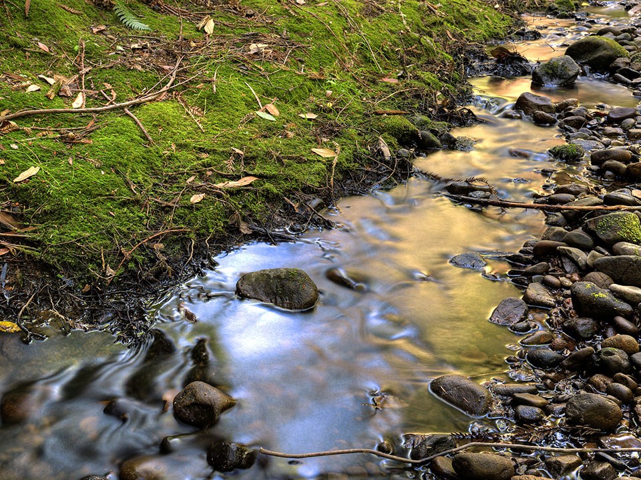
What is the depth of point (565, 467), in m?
2.58
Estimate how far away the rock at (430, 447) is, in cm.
272.1
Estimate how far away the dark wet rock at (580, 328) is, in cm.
343.0
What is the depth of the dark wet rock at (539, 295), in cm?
375.6
